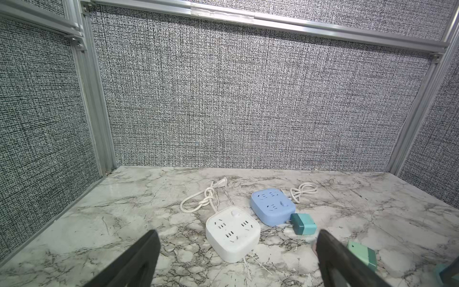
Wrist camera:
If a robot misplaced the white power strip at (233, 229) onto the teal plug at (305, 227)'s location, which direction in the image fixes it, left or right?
Left
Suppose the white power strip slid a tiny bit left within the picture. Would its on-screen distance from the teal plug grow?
Yes
